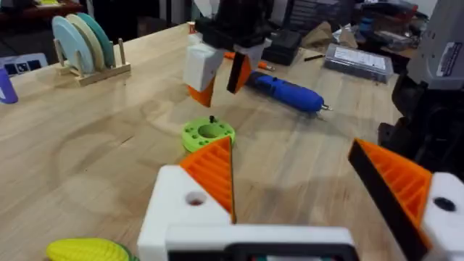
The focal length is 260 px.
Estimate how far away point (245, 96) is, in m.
0.591
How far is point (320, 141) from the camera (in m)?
0.492
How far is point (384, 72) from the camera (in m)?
0.798
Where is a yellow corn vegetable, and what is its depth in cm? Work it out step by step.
Position in the image: (88, 250)
Endpoints: (46, 249), (127, 249)
Size in the image = 127 - 46 = 81 px
Real size: about 7.6 cm
Distance = focal length * real size / size in the image = 260 * 7.6 / 81 = 24.4 cm
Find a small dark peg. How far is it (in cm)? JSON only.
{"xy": [212, 119], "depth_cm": 45.5}
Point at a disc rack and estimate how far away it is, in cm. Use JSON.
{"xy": [105, 74], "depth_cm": 56.9}
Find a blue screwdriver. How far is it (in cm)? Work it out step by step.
Position in the image: (286, 90)
Endpoints: (284, 103), (292, 83)
Size in the image = sqrt((292 - 284)^2 + (103 - 83)^2) = 22 px
Real size: about 4.4 cm
Distance = focal length * real size / size in the image = 260 * 4.4 / 22 = 52.0 cm
